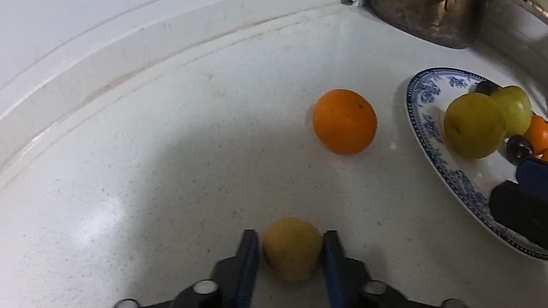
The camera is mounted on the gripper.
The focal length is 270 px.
Judging by the image, how wide do you think the small round fruit at [292, 248] is?
Answer: 2.4 centimetres
